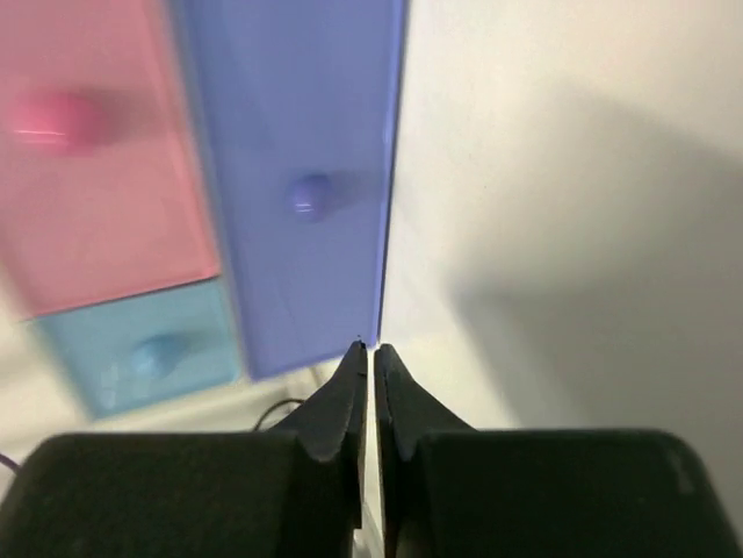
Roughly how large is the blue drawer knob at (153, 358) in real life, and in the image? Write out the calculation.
Real span ≈ 2.9 cm
Endpoints: (133, 369), (186, 342)
Span in pixels = √((186 - 133)² + (369 - 342)²) = 59 px
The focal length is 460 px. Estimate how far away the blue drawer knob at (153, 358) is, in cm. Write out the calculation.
Distance from the camera = focal length · real span / span in pixels = 460 · 2.9 / 59 = 22.6 cm
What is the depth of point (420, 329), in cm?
21.8
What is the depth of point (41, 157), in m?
0.148
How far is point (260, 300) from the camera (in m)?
0.220
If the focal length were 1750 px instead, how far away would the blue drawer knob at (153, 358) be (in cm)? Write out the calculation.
Distance from the camera = focal length · real span / span in pixels = 1750 · 2.9 / 59 = 86.0 cm
